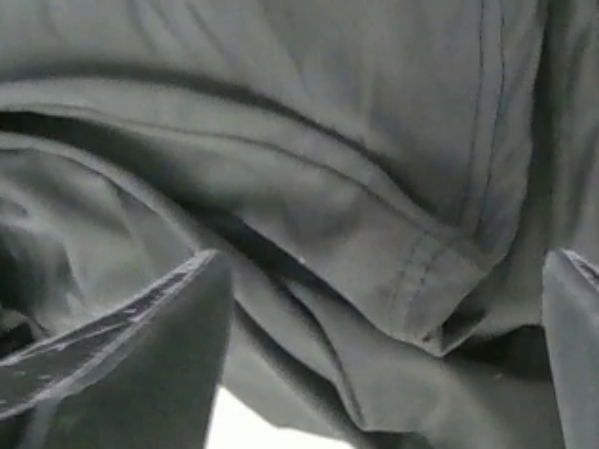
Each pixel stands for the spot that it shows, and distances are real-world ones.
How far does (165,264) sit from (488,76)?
12.3 cm

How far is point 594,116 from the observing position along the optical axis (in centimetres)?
17.4

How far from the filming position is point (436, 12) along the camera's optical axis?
17.9 centimetres

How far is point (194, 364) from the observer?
124 mm

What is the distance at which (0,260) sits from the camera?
29.6cm

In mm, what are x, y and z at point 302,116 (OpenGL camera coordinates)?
(1, 31, -210)

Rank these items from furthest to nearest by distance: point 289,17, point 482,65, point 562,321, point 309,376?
point 309,376 → point 289,17 → point 482,65 → point 562,321

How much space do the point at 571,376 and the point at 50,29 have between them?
0.190m

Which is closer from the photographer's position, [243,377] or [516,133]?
[516,133]

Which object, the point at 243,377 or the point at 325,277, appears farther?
the point at 243,377

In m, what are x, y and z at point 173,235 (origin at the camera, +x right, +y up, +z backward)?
(-0.038, -0.003, -0.241)

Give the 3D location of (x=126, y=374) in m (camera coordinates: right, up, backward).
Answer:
(-0.020, -0.018, -0.094)

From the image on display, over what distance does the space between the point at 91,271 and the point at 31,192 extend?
0.108 ft

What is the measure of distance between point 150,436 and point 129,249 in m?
0.156

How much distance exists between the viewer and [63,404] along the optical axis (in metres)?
0.080

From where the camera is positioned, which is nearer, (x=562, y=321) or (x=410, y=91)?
(x=562, y=321)

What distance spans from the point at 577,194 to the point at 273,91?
0.088 meters

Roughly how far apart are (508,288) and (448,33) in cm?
7.2

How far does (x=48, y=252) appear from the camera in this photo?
0.282 metres

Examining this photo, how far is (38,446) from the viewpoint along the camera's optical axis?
7.4 cm

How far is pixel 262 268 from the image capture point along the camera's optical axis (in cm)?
23.4

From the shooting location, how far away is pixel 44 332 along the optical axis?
0.303m

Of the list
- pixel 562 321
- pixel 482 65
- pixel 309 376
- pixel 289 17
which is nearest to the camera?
pixel 562 321
